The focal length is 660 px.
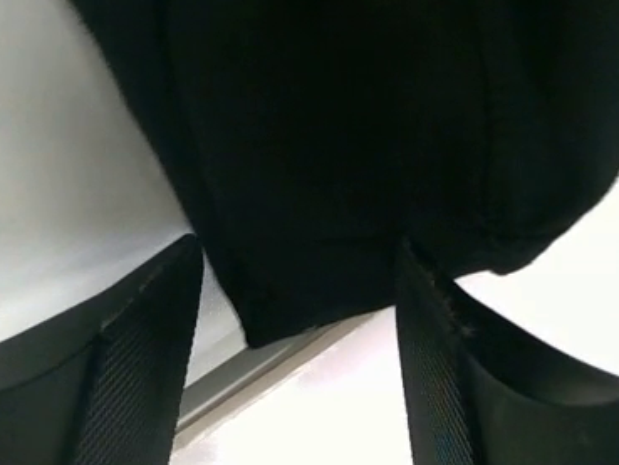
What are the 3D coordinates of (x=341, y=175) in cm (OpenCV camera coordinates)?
(0.7, -1.3, 14.3)

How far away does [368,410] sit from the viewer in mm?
257

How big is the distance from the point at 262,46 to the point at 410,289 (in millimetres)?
51

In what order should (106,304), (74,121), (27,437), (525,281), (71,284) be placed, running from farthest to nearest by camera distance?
(525,281) → (71,284) → (74,121) → (106,304) → (27,437)

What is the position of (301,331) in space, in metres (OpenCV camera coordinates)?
(-0.002, 0.027, 0.185)

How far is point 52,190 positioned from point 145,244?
0.091 feet

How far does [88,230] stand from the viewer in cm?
14.4

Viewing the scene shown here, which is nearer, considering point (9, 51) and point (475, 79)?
point (9, 51)

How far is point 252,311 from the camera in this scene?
0.173 m

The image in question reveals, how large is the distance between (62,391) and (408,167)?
0.306ft

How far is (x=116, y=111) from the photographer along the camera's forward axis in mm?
127

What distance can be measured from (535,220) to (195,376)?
10.9 centimetres

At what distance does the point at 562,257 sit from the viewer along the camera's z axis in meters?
0.246

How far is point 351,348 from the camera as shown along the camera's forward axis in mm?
215

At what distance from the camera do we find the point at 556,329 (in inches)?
11.57

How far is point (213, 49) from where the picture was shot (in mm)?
115

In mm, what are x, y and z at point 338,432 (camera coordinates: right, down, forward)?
(11, 75, 258)

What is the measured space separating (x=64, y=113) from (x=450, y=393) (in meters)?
0.086

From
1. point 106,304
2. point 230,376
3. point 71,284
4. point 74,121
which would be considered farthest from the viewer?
point 230,376

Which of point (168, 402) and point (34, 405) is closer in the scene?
point (34, 405)

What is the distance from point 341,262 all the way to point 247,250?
0.077 ft

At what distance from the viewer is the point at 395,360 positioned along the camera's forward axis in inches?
9.31

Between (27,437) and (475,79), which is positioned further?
(475,79)
